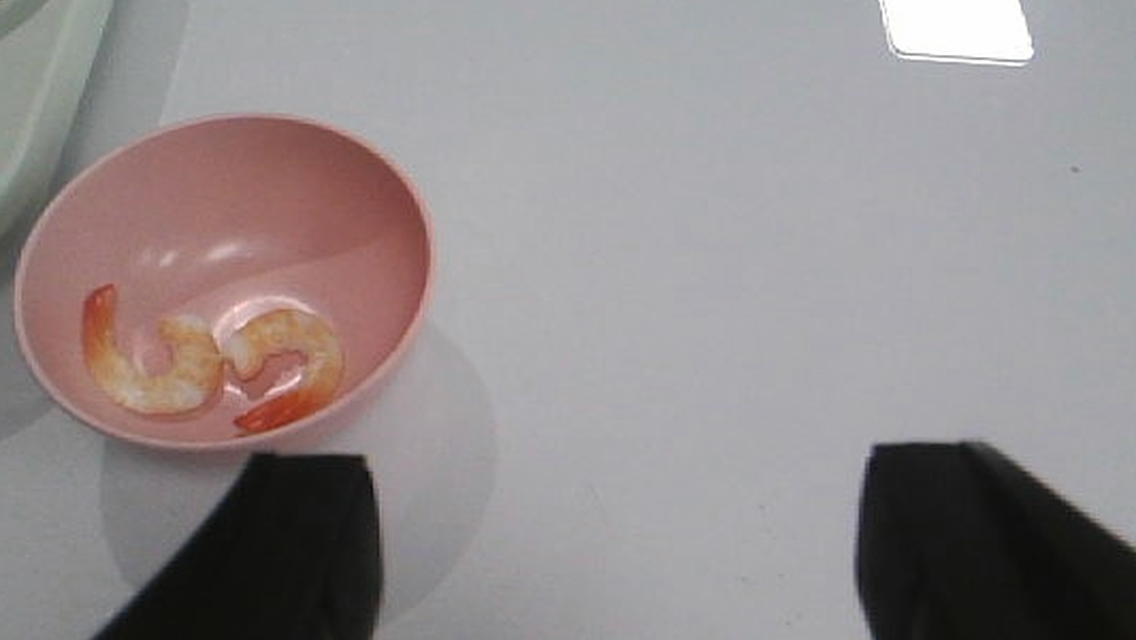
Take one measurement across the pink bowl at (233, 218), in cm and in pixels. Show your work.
Real span ~ 13.0 cm
Opposite edges: (18, 282), (429, 282)
Apparent span = 429 - 18 = 411 px
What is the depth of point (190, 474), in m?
0.372
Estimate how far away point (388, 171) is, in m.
0.381
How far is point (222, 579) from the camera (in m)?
0.088
